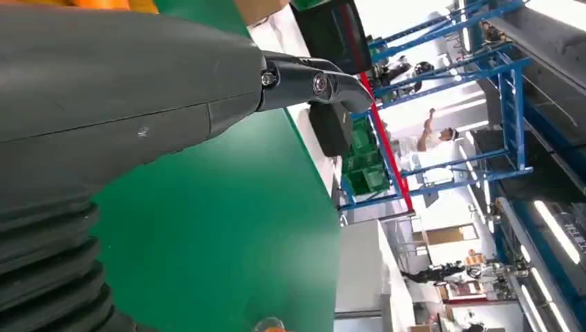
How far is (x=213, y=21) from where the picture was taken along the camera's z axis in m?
0.624
